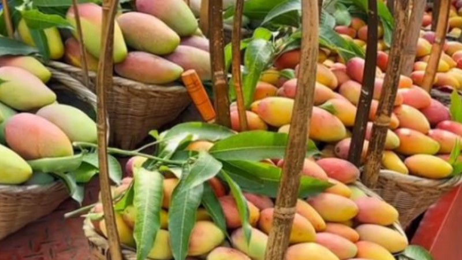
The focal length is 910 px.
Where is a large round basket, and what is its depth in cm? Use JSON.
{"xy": [134, 106], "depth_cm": 198.1}
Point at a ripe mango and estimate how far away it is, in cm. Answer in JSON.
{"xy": [148, 69], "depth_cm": 198.2}
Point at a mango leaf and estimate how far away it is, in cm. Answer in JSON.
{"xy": [254, 147], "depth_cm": 156.1}
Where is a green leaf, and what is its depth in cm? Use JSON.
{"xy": [240, 205], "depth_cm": 145.9}
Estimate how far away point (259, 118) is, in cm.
173.7
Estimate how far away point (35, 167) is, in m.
1.72
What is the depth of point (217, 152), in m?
1.54
